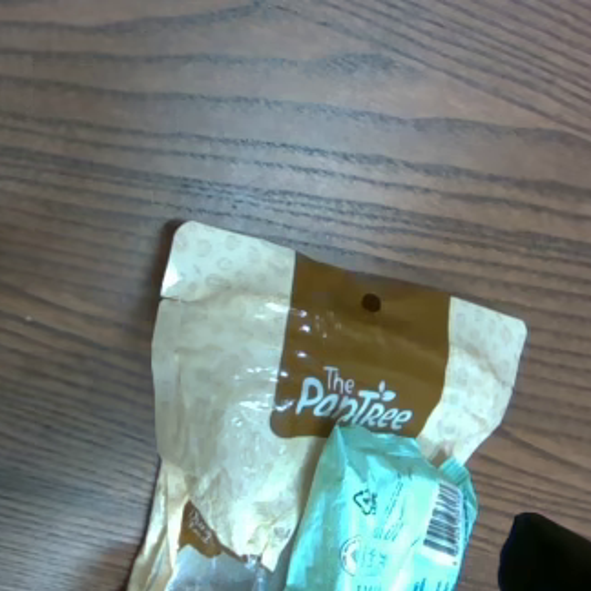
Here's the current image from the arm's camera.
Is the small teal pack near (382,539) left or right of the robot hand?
Measured against the claw, the small teal pack near (382,539) lies right.
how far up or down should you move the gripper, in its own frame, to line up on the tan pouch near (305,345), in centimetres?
In gripper coordinates, the vertical correction needed to align with the tan pouch near (305,345) is 2.1 centimetres down.
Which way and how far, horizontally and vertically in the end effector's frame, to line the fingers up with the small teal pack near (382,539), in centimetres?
Aligning the claw with the small teal pack near (382,539) in gripper coordinates takes 5.8 centimetres to the right and 7.9 centimetres down.
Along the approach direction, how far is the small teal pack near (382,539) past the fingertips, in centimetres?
The remaining forward travel before the fingers are even with the small teal pack near (382,539) is 7.8 centimetres.
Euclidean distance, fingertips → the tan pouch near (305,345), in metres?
Distance from the claw tips to the tan pouch near (305,345) is estimated at 0.114 metres.
